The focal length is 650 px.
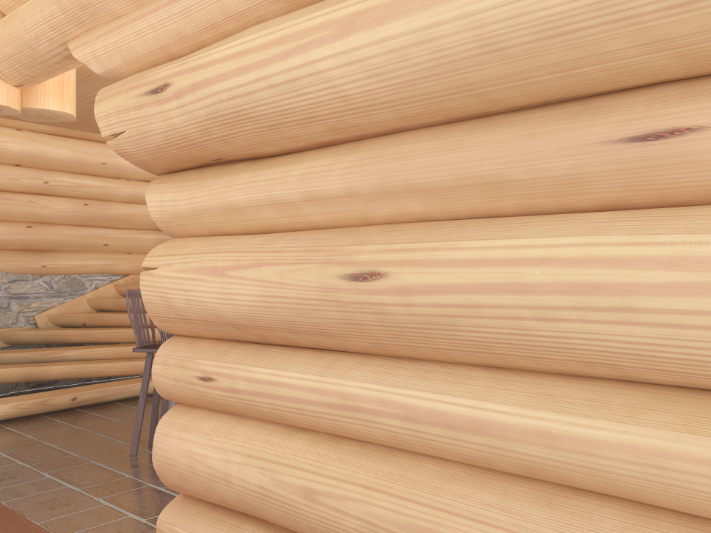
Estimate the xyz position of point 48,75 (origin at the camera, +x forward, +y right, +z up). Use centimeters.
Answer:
(427, -202, 125)

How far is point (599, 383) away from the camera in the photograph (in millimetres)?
1697

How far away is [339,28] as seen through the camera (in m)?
2.11

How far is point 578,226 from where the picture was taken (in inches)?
66.1

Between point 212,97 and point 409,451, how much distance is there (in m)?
1.53

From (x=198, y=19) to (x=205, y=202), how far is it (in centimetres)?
80

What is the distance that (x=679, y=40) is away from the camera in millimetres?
1514

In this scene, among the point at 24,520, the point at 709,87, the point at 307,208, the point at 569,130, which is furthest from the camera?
the point at 24,520

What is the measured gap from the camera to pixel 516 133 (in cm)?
186

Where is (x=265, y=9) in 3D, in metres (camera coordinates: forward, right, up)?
(2.60, -0.36, 1.03)

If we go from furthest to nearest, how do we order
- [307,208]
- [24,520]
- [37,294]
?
[37,294], [24,520], [307,208]

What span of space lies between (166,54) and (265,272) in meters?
1.35

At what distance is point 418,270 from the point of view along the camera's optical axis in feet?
6.33

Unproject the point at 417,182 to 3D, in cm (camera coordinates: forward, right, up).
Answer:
(207, 20, 27)

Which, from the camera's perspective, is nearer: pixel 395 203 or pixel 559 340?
pixel 559 340

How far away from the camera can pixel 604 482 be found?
5.29 feet

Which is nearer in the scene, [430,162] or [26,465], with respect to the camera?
[430,162]

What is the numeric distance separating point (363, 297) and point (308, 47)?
0.87 metres

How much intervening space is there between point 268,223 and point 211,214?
34 centimetres

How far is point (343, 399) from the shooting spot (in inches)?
85.1

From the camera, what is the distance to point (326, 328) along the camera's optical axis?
2234mm

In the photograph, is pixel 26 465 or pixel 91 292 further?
pixel 91 292

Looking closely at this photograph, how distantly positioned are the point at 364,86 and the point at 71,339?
22.7 feet
